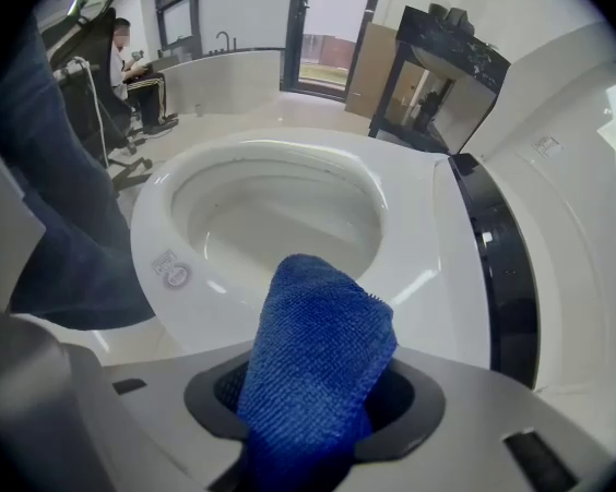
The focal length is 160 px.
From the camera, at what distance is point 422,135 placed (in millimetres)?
612

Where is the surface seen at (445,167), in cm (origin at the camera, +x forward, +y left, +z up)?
(18.4, -19.7, 11.7)

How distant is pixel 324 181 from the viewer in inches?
11.01

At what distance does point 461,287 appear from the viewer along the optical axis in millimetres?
106

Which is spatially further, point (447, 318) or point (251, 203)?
point (251, 203)

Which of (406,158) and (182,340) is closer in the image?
(182,340)

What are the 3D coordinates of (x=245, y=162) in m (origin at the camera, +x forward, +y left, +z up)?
(0.264, 0.110, 0.147)

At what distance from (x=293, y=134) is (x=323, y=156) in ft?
0.236

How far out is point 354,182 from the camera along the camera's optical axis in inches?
9.57

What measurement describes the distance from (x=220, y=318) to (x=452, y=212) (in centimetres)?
24.7

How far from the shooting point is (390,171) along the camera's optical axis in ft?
0.694

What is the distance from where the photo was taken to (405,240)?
0.152 metres

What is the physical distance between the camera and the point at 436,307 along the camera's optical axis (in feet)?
0.371

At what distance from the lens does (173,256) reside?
14.0 centimetres

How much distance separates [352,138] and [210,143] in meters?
0.250

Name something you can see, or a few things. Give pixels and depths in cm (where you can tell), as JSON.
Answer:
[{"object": "bowl", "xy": [271, 213], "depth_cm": 33.2}, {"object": "cloth", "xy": [315, 344]}]

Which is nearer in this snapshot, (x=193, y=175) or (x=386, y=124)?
(x=193, y=175)

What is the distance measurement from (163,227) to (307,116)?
1.719 m
